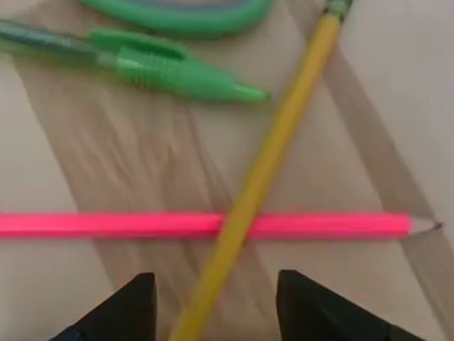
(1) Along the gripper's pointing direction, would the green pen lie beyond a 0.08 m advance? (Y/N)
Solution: N
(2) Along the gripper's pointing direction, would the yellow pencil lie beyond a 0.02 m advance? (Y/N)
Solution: Y
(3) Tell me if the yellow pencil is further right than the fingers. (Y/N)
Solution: Y
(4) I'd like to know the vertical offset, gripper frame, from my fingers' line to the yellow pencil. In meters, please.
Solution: Up 0.021 m
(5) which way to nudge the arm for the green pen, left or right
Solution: Left
